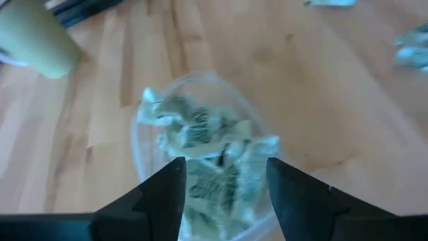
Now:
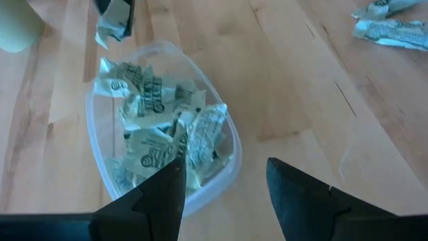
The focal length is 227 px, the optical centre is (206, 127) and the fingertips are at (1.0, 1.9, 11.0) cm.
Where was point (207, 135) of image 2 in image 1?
[259, 168]
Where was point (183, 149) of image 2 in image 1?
[232, 180]
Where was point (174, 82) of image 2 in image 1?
[217, 111]
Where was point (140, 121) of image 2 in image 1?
[188, 151]
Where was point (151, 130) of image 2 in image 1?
[199, 161]
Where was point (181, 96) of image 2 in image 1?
[225, 126]
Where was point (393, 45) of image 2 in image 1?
out of view
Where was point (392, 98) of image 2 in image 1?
out of view
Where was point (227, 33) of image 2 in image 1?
[262, 60]
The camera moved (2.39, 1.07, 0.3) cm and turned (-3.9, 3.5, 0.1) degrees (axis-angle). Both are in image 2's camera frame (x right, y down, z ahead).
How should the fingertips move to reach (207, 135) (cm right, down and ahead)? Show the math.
In image 1: (259, 168)
Lens distortion: small
With the camera's turn undone = (259, 168) rotated by (3.9, -3.5, -0.1) degrees = (244, 152)
Parallax in x = 244 - 207 = 37 px
Pixels from centre = 244 - 206 = 38 px
Depth = (focal length * move right - pixels from centre * move ahead) / parallax = (227 * 2.39 - 38 * 0.3) / 37 = (542.53 - 11.4) / 37 = 531.13 / 37 = 14.4 cm
Right of the camera = (x - centre x) * depth / focal length = (207 - 206) * 14.4 / 227 = 0.1 cm
Down from the camera = (y - centre y) * depth / focal length = (135 - 127) * 14.4 / 227 = 0.5 cm
From the fingertips = (right, down, depth) - fingertips = (0.1, 0.5, 14.4) - (1.0, 1.9, 11.0) = (-0.9, -1.4, 3.4) cm
Between the fingers? no
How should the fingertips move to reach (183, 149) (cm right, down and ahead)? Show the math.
In image 1: (232, 180)
Lens distortion: small
With the camera's turn undone = (232, 180) rotated by (3.9, -3.5, -0.1) degrees = (218, 164)
Parallax in x = 218 - 183 = 35 px
Pixels from centre = 218 - 206 = 12 px
Depth = (focal length * move right - pixels from centre * move ahead) / parallax = (227 * 2.39 - 12 * 0.3) / 35 = (542.53 - 3.6) / 35 = 538.93 / 35 = 15.4 cm
Right of the camera = (x - centre x) * depth / focal length = (183 - 206) * 15.4 / 227 = -1.6 cm
Down from the camera = (y - centre y) * depth / focal length = (149 - 127) * 15.4 / 227 = 1.5 cm
From the fingertips = (right, down, depth) - fingertips = (-1.6, 1.5, 15.4) - (1.0, 1.9, 11.0) = (-2.6, -0.4, 4.4) cm
Between the fingers? no
